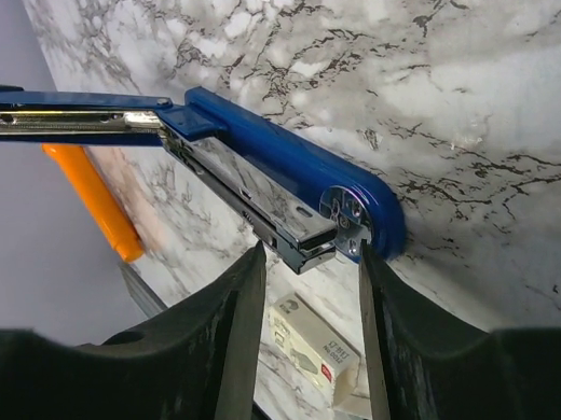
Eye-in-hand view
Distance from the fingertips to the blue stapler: 3.1 cm.
